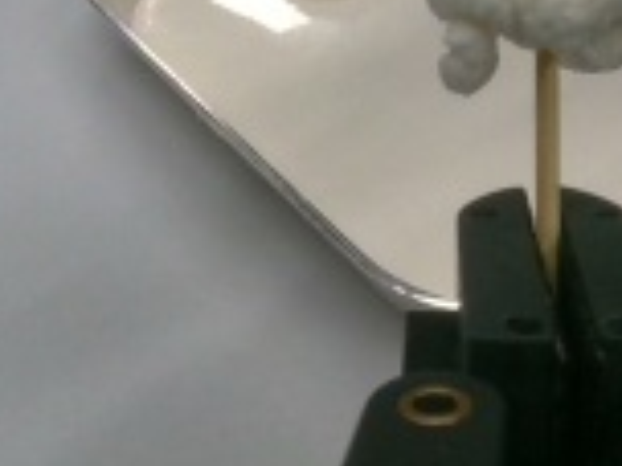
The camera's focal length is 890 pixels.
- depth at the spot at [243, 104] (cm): 20.7
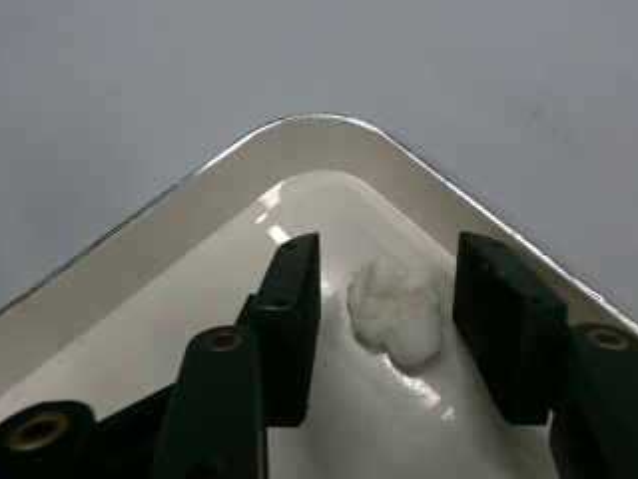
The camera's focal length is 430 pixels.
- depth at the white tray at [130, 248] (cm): 12.3
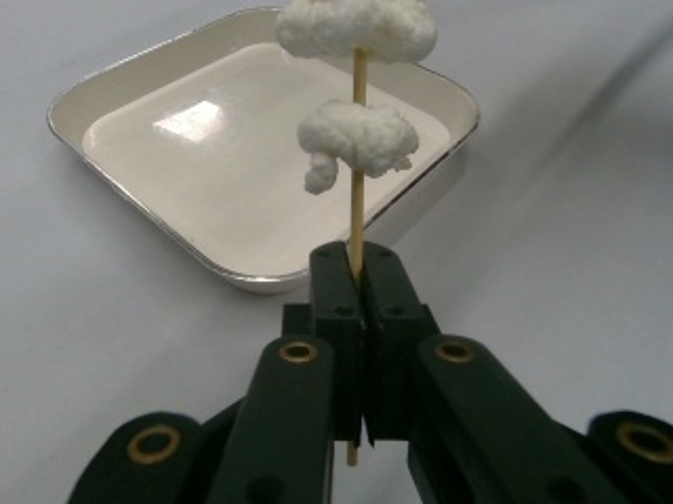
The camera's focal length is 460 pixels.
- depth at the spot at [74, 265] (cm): 16.1
